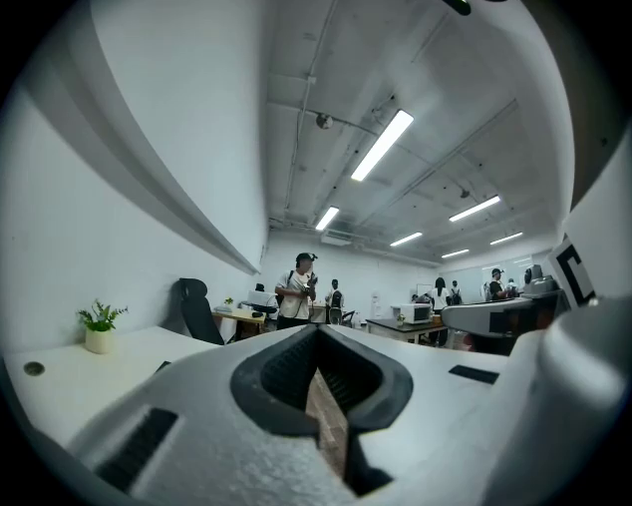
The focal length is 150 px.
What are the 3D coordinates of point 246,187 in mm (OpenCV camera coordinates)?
(-884, -842, 1734)

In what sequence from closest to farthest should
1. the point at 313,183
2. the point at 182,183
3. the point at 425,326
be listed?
the point at 182,183
the point at 425,326
the point at 313,183

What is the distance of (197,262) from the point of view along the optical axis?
43.69 inches

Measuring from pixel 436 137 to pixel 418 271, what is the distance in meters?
5.489

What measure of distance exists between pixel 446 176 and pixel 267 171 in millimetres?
3804

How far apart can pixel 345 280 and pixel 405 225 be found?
2.826 meters

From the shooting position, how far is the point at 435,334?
9.081ft

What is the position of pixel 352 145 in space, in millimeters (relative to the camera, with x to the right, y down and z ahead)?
(596, -1753, 2110)

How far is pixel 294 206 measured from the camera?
3.908 m

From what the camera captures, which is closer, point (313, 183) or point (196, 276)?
point (196, 276)

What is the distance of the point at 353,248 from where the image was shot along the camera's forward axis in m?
5.470

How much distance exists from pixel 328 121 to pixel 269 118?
932mm

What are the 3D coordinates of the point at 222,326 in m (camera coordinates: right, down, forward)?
(-1.326, 1.060, 1.829)

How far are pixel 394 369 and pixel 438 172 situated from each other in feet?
12.886

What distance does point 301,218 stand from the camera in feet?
14.716

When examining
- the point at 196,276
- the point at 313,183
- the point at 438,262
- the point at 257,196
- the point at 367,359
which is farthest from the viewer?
the point at 438,262

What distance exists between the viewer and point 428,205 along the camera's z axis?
3.539 meters

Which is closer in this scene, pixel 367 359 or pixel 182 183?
pixel 367 359

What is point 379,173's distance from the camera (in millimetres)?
2757

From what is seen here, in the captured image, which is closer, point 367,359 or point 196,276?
point 367,359

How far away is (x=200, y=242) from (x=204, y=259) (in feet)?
0.655

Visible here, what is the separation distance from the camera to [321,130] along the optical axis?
1.916 metres

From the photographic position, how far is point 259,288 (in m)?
4.296
